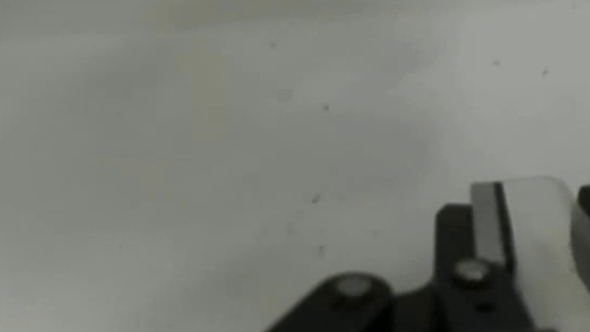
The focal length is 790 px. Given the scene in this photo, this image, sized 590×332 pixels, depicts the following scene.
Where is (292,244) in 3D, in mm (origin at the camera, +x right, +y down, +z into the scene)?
(0, 21, 217)

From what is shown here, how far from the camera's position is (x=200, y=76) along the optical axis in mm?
201

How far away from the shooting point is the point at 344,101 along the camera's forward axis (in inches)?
8.01

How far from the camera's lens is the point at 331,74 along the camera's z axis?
0.659ft

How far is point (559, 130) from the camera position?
0.207 metres

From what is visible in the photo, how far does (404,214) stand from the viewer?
21.5cm

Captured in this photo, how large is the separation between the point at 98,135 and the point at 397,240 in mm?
83

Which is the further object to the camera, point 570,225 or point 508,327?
point 570,225

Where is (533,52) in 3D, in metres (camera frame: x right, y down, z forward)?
(0.062, -0.030, 0.199)

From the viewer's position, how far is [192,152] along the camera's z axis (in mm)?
208

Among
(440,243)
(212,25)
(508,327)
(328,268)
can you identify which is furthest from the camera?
(328,268)

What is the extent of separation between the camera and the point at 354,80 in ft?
0.661

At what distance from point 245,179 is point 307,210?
0.019 meters

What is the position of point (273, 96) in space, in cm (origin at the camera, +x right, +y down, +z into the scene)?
(-0.5, -1.8, 20.3)

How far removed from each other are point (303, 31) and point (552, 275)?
89 mm

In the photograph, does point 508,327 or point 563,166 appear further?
point 563,166

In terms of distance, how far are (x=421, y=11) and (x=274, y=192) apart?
6.1 cm

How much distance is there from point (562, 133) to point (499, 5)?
0.132 feet

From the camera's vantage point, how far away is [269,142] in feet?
0.679

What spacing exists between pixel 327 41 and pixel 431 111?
0.033 meters

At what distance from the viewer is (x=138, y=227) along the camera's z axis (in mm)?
215

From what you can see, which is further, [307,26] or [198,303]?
[198,303]

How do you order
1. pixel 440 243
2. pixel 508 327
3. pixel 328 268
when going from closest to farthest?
1. pixel 508 327
2. pixel 440 243
3. pixel 328 268
